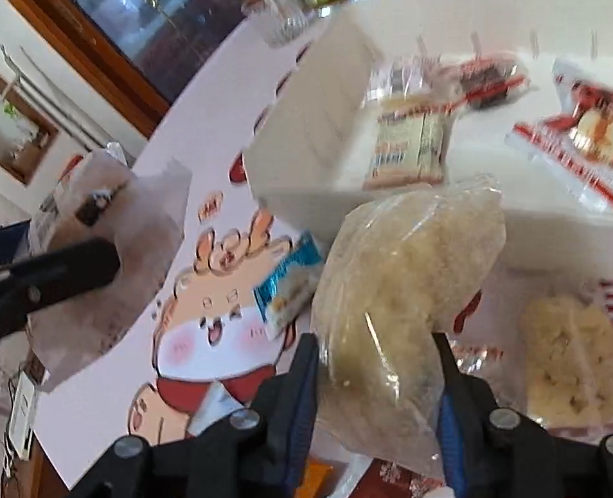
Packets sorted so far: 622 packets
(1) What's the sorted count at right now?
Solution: 622 packets
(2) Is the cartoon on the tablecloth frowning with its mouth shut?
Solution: No, the cartoon's mouth is open in a smile.
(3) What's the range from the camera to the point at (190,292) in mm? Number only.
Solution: 393
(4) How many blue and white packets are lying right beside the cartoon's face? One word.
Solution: One
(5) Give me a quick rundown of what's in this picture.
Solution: A black gripper holds a clear-wrapped pale snack over a cartoon tablecloth, with a white box of small packets behind it and more packets around it.
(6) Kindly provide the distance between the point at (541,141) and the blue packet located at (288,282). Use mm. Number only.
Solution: 206
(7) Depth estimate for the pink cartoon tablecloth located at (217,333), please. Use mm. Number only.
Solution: 345
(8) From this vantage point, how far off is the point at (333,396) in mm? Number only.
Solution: 110
